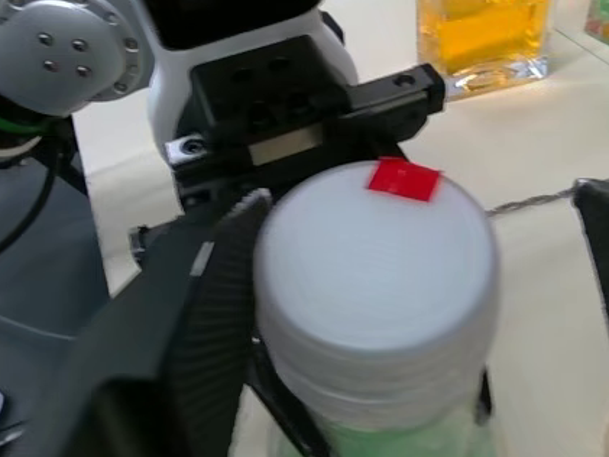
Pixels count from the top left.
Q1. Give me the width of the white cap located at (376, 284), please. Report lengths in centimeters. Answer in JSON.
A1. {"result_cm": 3.7}

